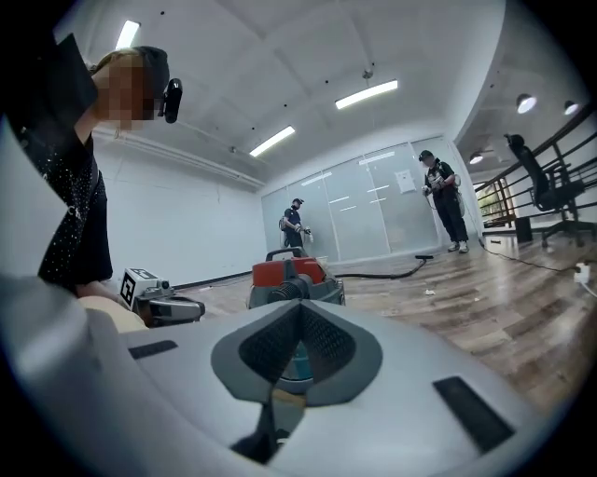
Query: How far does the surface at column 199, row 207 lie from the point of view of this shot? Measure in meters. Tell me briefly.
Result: Roughly 3.09 meters from the viewpoint.
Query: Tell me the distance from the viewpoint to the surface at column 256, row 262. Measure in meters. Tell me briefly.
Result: I'd estimate 4.28 meters.
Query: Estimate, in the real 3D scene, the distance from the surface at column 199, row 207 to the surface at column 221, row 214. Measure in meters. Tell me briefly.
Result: It's about 0.64 meters.
